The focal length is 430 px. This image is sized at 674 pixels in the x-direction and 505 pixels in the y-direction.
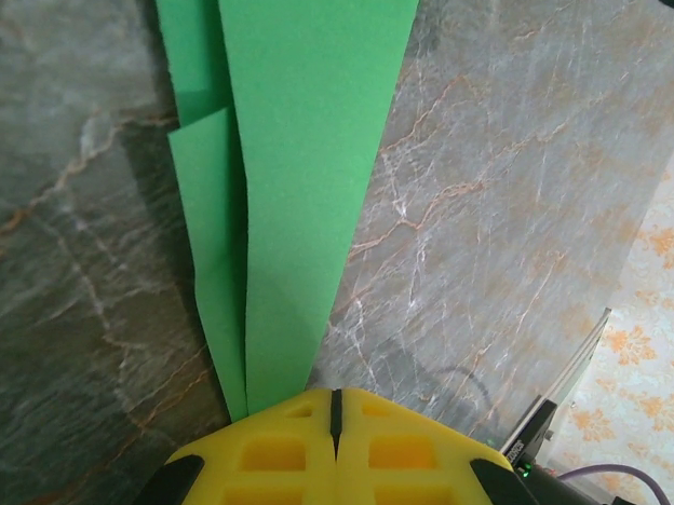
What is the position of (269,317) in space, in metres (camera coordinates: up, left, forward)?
(-0.011, 0.011, 0.071)

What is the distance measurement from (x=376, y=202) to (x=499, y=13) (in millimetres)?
52

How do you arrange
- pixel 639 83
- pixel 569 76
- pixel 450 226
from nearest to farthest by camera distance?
pixel 450 226 < pixel 569 76 < pixel 639 83

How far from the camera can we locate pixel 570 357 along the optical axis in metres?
0.420

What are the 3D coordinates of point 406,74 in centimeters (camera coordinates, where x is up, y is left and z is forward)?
(3.3, -1.3, 7.8)

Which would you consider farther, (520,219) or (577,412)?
(577,412)

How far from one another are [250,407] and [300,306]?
0.021 m

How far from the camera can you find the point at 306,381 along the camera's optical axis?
0.085 metres

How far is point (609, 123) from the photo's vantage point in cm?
19.8

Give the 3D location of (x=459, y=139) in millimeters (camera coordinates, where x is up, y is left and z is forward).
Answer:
(27, -29, 101)

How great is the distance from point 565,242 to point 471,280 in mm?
109

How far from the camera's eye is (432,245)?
0.362ft

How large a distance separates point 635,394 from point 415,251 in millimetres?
618

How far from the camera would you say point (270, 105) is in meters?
0.056

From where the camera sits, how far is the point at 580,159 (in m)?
0.184

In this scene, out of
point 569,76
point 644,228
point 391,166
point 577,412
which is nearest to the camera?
point 391,166

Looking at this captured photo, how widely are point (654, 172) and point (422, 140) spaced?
15.12 inches

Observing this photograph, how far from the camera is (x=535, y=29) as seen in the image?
10.9cm

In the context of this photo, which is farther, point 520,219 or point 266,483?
point 520,219

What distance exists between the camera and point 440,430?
0.071 metres

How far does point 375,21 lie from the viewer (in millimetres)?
64

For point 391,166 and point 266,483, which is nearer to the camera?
point 266,483
